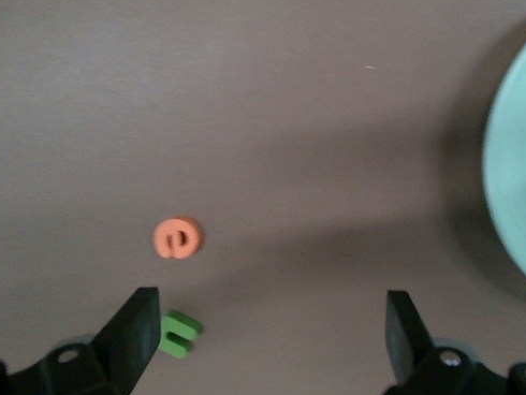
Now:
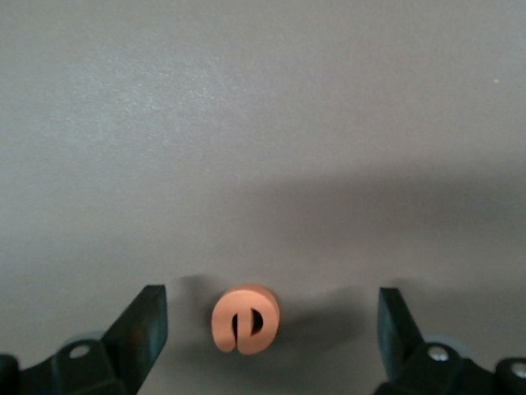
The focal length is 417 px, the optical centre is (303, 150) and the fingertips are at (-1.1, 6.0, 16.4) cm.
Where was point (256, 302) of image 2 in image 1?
[183, 227]
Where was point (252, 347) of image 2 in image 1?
[182, 254]
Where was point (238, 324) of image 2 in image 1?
[172, 240]
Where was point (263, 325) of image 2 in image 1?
[189, 241]
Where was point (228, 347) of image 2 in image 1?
[166, 254]
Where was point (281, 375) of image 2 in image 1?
[204, 270]
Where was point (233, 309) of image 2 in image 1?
[167, 231]
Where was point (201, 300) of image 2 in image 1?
[148, 227]
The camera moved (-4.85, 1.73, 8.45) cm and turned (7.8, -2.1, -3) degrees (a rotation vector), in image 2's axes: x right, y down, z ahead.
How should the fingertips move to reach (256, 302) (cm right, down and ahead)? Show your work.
Same point in image 1: (183, 227)
Lens distortion: small
Without the rotation = (183, 227) rotated by (-7.8, 2.1, 3) degrees = (190, 280)
Disparity in x = 190 − 256 = -66 px
Pixels from centre = 190 − 303 = -113 px
Depth = (focal length × move right − pixels from centre × move ahead) / disparity = (417 × (-4.85) − (-113) × 8.45) / (-66) = (-2022.45 − (-954.85)) / (-66) = -1067.6 / (-66) = 16.2 cm
Right of the camera = (x − centre x) × depth / focal length = (256 − 303) × 16.2 / 417 = -1.8 cm
Down from the camera = (y − centre y) × depth / focal length = (302 − 150) × 16.2 / 417 = 5.9 cm
Offset = (right, down, depth) − fingertips = (-1.8, 5.9, 16.2) − (-1.1, 6.0, 16.4) = (-0.7, -0.1, -0.2) cm
Between the fingers? yes
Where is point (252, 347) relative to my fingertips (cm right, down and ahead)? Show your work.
Same point in image 1: (182, 254)
Lens distortion: small
Without the rotation = (182, 254) rotated by (-7.8, 2.1, 3) degrees = (187, 309)
Disparity in x = 187 − 252 = -65 px
Pixels from centre = 187 − 303 = -116 px
Depth = (focal length × move right − pixels from centre × move ahead) / disparity = (417 × (-4.85) − (-116) × 8.45) / (-65) = (-2022.45 − (-980.2)) / (-65) = -1042.25 / (-65) = 16.0 cm
Right of the camera = (x − centre x) × depth / focal length = (252 − 303) × 16.0 / 417 = -2.0 cm
Down from the camera = (y − centre y) × depth / focal length = (347 − 150) × 16.0 / 417 = 7.6 cm
Offset = (right, down, depth) − fingertips = (-2.0, 7.6, 16.0) − (-1.1, 6.0, 16.4) = (-0.9, 1.6, -0.4) cm
Between the fingers? maybe
